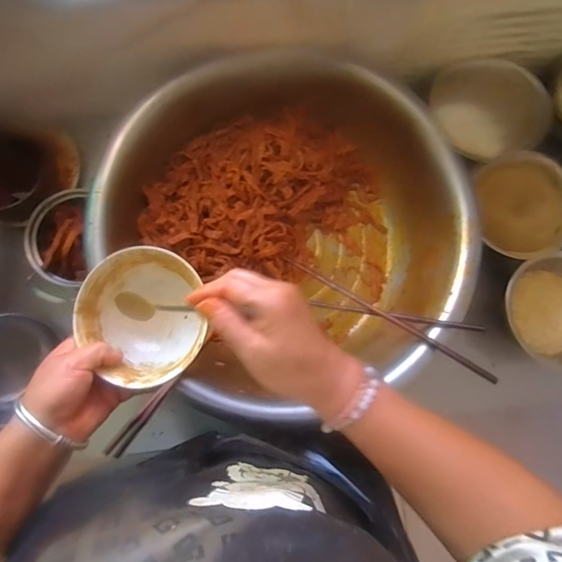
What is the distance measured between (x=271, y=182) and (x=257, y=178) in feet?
0.09

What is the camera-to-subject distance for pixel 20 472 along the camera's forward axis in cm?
35.9

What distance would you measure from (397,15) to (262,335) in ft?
1.83

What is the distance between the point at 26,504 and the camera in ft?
1.20

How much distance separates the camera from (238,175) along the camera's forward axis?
2.350ft

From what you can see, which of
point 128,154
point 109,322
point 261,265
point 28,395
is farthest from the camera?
point 261,265

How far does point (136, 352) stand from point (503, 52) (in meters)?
0.72

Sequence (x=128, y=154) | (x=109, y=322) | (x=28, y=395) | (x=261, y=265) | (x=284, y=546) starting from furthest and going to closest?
1. (x=261, y=265)
2. (x=128, y=154)
3. (x=109, y=322)
4. (x=28, y=395)
5. (x=284, y=546)

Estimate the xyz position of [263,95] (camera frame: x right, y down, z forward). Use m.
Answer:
(-0.030, -0.311, 0.710)

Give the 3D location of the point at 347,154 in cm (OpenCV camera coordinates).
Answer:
(11.6, -22.1, 74.8)

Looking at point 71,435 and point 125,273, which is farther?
point 125,273

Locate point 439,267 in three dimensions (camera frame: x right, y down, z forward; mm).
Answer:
(243, -22, 665)

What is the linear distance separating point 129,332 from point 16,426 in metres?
0.13

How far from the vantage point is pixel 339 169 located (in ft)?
2.46

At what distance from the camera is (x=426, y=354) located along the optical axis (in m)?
0.61

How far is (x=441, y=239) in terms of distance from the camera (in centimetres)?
67.4

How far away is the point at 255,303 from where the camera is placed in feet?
1.02

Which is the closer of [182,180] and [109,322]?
[109,322]

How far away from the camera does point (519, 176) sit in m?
0.70

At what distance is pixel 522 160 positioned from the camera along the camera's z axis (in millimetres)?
680

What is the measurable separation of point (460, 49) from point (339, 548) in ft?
2.40

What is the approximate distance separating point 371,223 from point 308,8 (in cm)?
36.8

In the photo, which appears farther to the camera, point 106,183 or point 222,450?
point 106,183
